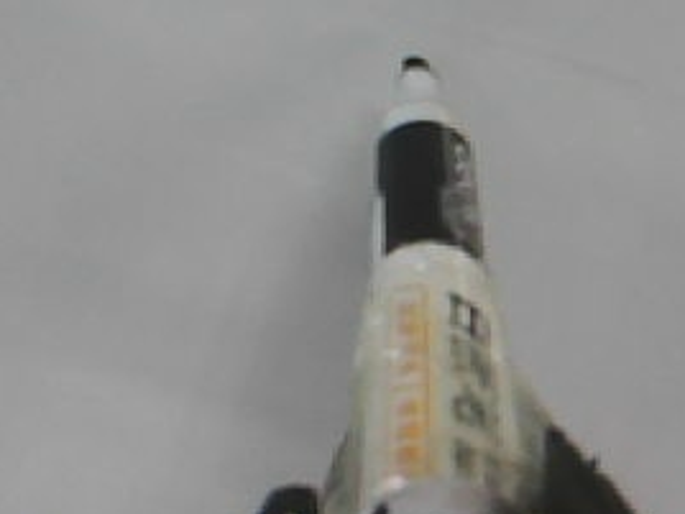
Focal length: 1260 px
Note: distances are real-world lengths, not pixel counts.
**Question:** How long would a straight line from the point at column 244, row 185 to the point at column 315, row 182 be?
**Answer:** About 1.4 cm apart.

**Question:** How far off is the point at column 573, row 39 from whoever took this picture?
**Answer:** Approximately 21.3 cm.

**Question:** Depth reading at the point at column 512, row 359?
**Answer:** The depth is 23.2 cm.

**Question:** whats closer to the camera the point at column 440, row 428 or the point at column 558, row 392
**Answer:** The closer one is the point at column 440, row 428.

